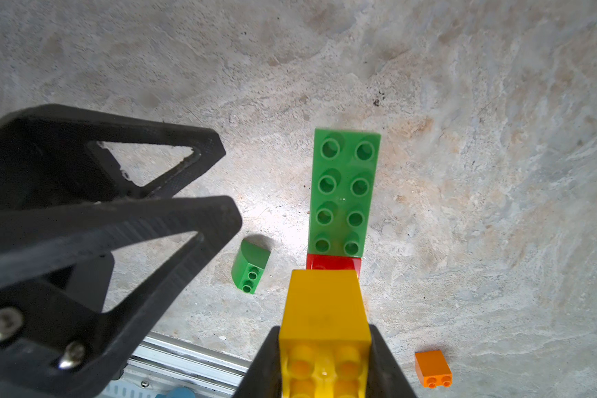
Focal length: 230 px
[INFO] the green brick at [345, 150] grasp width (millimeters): 30
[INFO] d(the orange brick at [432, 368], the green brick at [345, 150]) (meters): 0.289
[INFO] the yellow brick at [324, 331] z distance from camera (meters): 0.080
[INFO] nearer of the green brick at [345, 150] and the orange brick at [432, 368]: green brick
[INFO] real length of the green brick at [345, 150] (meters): 0.061
